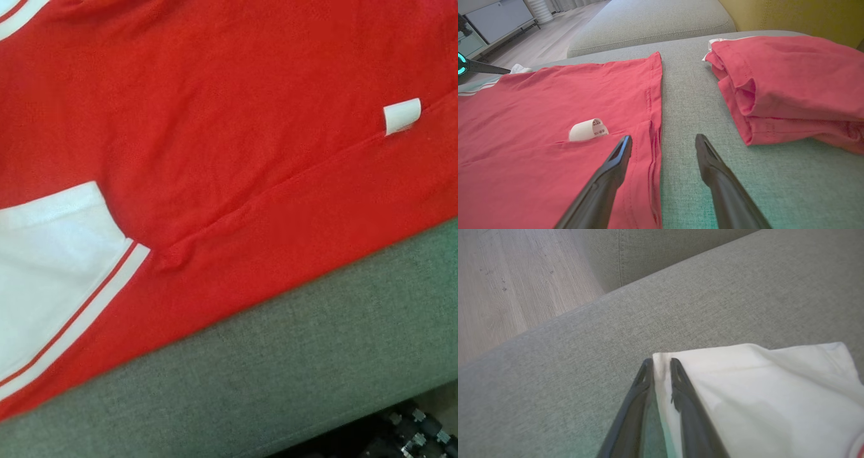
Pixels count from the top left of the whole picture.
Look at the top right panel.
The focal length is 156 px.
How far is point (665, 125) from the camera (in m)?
0.152
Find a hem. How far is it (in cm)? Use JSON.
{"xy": [654, 105], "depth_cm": 16.3}
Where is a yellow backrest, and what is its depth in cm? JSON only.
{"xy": [791, 16], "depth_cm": 34.0}
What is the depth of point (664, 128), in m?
0.150
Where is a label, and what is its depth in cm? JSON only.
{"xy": [588, 129], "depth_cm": 14.1}
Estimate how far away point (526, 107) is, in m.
0.201
